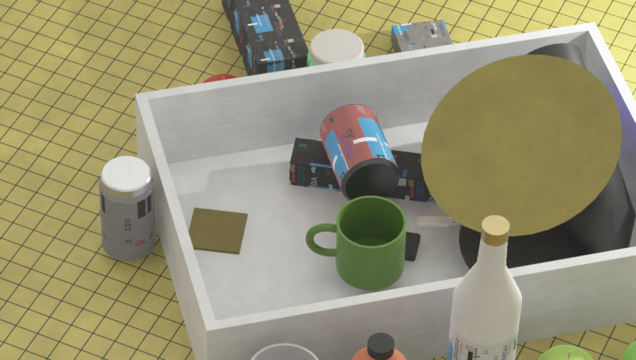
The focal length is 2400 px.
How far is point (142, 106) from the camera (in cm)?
294.8
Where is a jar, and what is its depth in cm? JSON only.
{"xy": [127, 208], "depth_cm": 285.5}
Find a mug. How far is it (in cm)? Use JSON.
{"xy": [366, 242], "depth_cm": 293.2}
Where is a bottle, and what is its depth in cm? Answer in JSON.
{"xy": [486, 301], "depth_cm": 261.3}
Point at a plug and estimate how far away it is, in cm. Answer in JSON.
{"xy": [436, 221], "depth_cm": 297.5}
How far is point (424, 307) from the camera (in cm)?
276.0
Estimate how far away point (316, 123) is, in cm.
306.2
